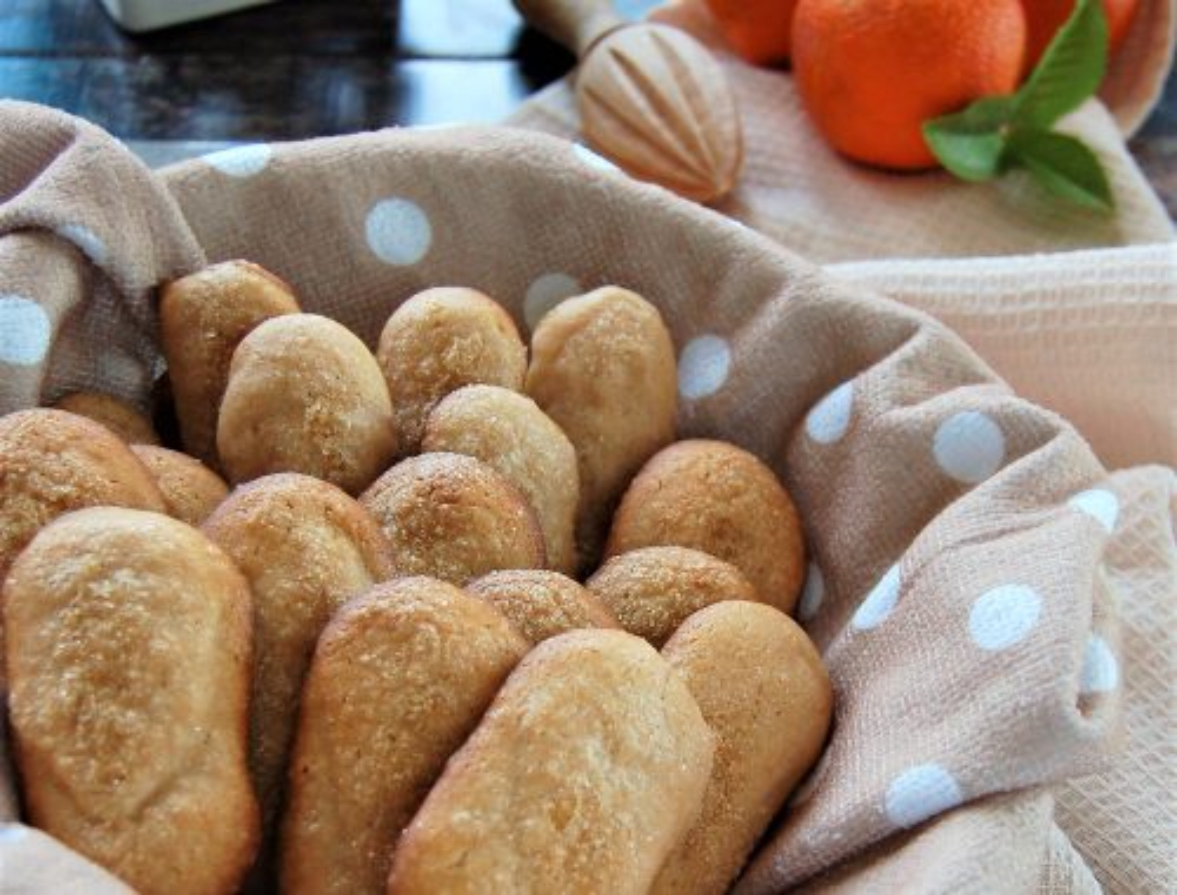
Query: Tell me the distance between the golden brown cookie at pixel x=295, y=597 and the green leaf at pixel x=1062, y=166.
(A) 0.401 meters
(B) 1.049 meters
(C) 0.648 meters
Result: (A)
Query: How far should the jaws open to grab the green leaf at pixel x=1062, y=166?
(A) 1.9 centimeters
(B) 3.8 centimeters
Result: (A)
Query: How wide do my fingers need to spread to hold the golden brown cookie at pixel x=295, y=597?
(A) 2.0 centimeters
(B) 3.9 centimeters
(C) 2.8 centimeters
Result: (B)
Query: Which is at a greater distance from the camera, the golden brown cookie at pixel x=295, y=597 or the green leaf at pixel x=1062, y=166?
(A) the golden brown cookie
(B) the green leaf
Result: (B)
